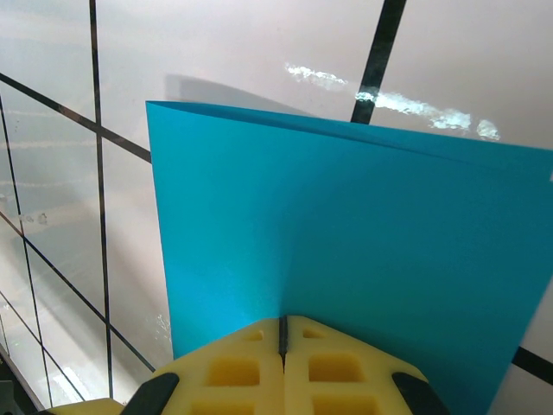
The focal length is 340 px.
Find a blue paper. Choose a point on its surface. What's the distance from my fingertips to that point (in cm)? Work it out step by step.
Where the fingertips would meet: pixel (283, 337), depth ≈ 9.3 cm
Blue paper: pixel (408, 239), depth ≈ 6.8 cm
Forward = object depth - fingertip depth = 6.8 - 9.3 = -2.5 cm
Right of the fingertips ≈ 2.4 cm
Down from the fingertips ≈ -2.9 cm
Total distance = √(forward² + right² + down²) = √((-2.5)² + 2.4² + (-2.9)²) = 4.5 cm
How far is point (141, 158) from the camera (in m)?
0.12
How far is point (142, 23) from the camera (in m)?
0.10
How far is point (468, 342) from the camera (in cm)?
6.6
